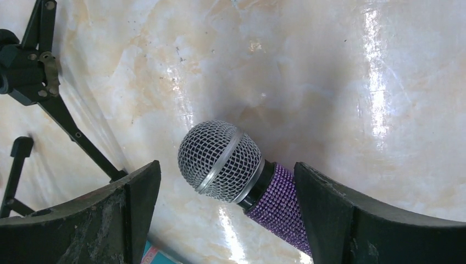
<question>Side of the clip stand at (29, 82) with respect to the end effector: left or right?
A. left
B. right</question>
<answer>A</answer>
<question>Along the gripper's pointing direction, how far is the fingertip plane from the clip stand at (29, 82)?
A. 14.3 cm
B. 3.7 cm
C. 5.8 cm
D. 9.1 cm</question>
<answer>C</answer>
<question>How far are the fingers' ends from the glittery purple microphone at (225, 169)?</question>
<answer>1.3 cm.</answer>
